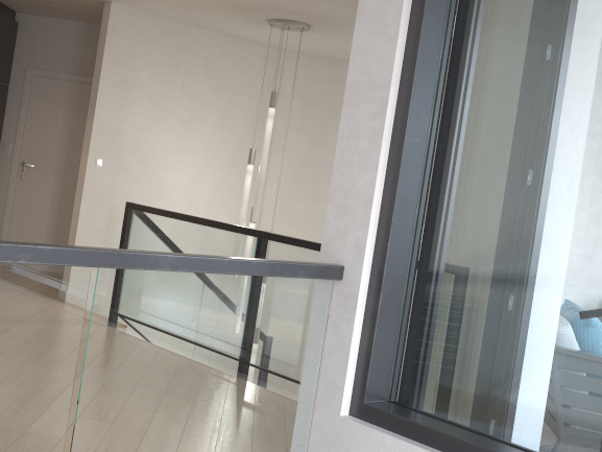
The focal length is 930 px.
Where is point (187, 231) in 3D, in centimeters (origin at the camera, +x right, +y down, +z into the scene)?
(-84, 4, 679)

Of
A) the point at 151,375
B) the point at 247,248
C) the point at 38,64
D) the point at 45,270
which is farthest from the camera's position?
the point at 38,64

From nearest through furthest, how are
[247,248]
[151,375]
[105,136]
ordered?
[151,375] → [247,248] → [105,136]

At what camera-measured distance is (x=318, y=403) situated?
3.28 meters

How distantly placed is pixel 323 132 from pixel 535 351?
691 centimetres

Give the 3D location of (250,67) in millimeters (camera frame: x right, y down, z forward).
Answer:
(-505, -1605, 9294)

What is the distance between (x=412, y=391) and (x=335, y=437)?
12.0 inches

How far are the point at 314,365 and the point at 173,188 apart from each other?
5.77 meters

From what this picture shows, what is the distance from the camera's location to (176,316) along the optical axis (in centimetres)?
275

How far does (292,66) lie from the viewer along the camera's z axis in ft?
31.6

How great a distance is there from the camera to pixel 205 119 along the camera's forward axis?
896cm

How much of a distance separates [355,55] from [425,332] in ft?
3.24

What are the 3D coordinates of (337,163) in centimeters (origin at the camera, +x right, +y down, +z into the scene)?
(13, -22, 330)

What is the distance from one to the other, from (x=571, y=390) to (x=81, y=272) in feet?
4.84

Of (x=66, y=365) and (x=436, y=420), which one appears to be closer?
(x=66, y=365)

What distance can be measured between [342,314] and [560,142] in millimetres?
917

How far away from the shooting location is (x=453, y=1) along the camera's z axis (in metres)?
3.22

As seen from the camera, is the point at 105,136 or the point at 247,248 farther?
the point at 105,136

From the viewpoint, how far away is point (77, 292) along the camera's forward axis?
248 cm

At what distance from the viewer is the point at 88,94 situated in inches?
377

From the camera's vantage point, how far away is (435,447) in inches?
118

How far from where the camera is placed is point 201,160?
9.00 m

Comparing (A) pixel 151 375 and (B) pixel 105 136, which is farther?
(B) pixel 105 136
